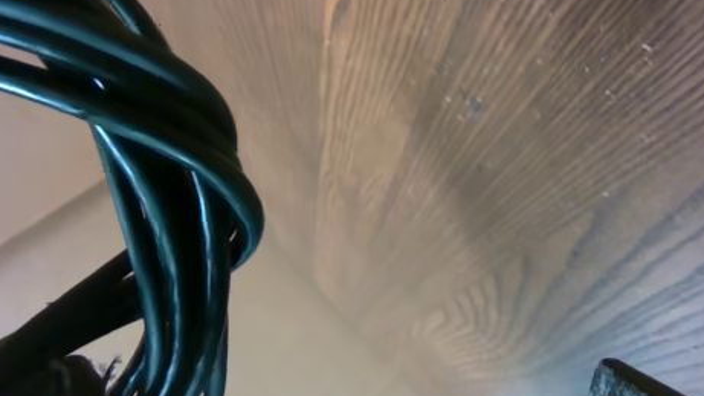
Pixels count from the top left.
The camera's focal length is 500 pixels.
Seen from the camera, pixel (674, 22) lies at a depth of 13.6 centimetres.
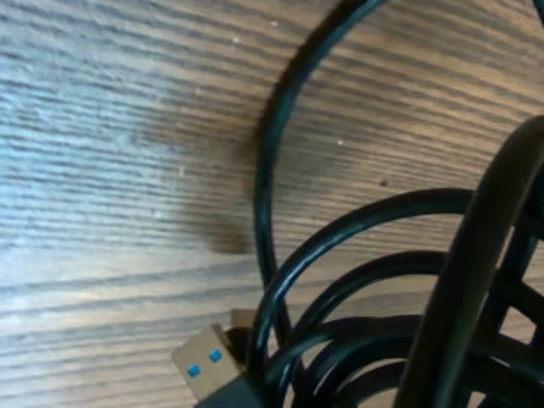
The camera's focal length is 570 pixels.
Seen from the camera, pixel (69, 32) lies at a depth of 12.5 centimetres.
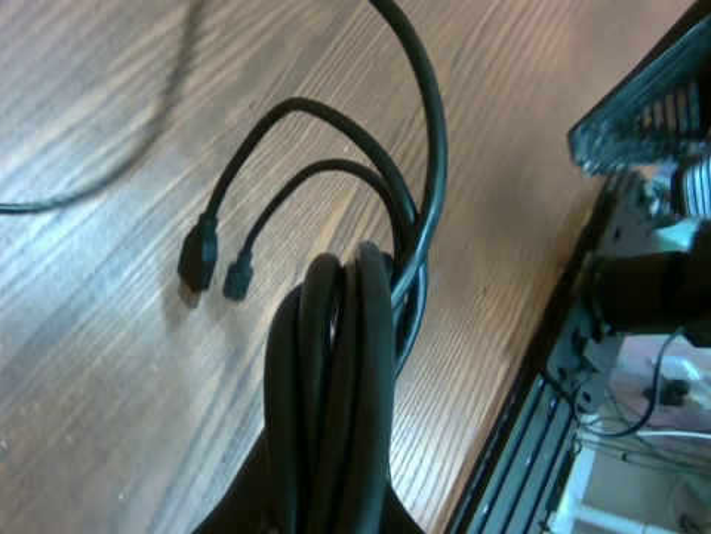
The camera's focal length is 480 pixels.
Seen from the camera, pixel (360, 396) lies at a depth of 7.3 centimetres.
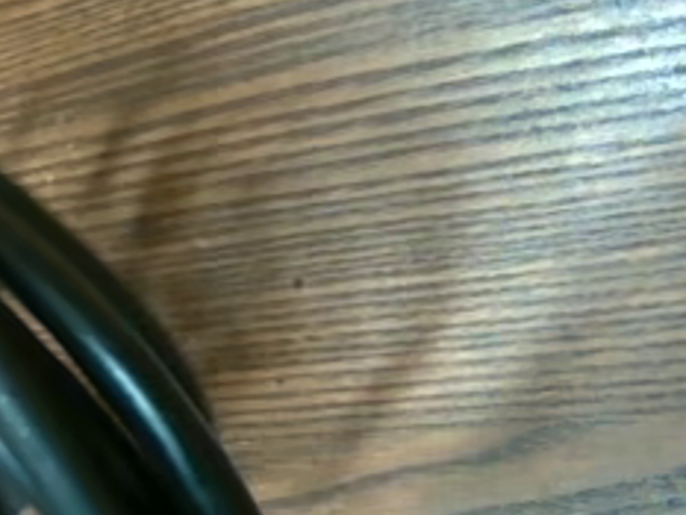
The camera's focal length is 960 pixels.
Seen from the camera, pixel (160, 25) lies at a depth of 20.7 centimetres.
